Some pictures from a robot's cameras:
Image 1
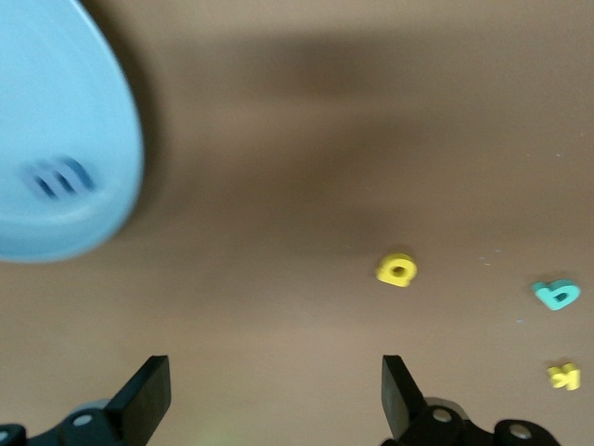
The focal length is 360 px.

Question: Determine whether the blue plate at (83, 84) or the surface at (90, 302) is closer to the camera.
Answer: the blue plate at (83, 84)

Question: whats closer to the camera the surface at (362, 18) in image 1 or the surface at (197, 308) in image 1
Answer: the surface at (362, 18) in image 1

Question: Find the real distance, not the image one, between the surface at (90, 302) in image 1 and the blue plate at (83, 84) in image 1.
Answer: 0.183 metres

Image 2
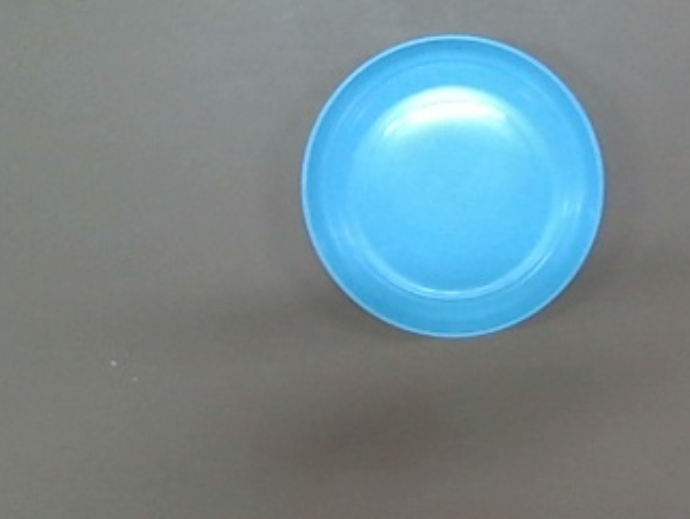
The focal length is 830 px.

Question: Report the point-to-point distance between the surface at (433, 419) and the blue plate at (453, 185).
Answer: 0.170 metres

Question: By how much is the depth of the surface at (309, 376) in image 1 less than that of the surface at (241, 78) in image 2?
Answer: 0.225 metres

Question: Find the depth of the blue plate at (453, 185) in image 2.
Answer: 0.566 metres

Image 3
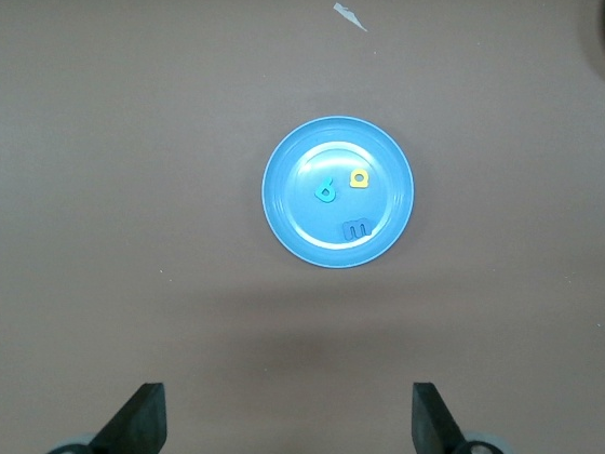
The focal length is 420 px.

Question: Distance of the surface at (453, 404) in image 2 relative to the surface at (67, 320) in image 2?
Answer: 0.278 metres

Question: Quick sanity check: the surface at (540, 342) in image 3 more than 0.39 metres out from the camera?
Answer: yes

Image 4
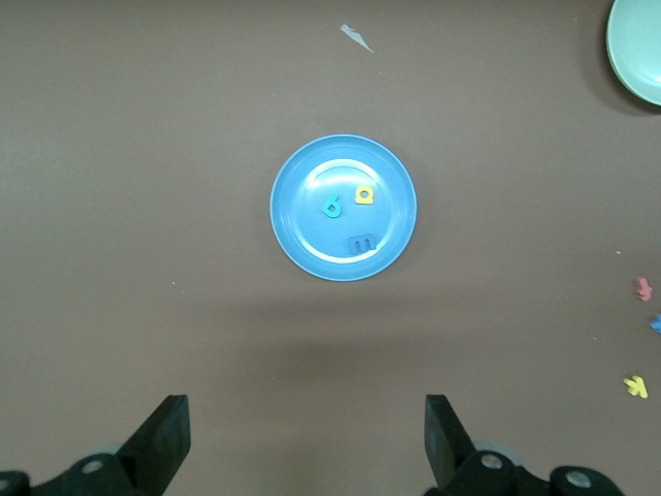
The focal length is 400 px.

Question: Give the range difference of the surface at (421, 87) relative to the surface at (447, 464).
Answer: 0.430 metres

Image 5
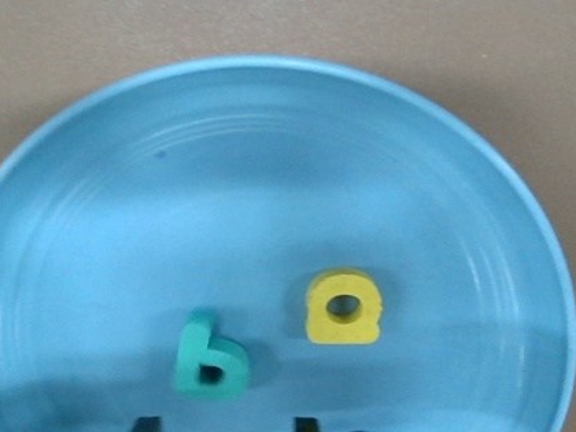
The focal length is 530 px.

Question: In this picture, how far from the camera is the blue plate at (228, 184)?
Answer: 0.168 metres

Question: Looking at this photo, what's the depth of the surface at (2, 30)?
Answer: 0.159 metres

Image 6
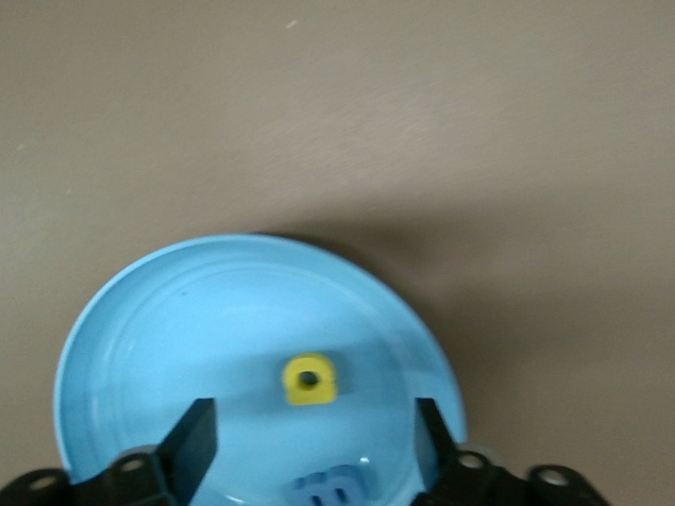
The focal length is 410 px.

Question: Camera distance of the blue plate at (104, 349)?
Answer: 0.206 metres

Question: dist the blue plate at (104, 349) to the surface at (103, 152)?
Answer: 0.099 metres

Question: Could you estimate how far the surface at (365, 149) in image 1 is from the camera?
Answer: 0.229 metres

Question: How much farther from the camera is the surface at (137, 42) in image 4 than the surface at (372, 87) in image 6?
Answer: 0.360 metres

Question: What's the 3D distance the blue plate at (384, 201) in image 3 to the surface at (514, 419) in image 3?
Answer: 0.370 metres

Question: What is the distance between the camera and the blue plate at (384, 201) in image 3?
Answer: 0.565 metres

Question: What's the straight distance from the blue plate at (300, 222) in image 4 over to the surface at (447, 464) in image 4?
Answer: 0.463 metres

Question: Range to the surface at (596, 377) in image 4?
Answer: 0.588 metres

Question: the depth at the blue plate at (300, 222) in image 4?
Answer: 0.563 metres

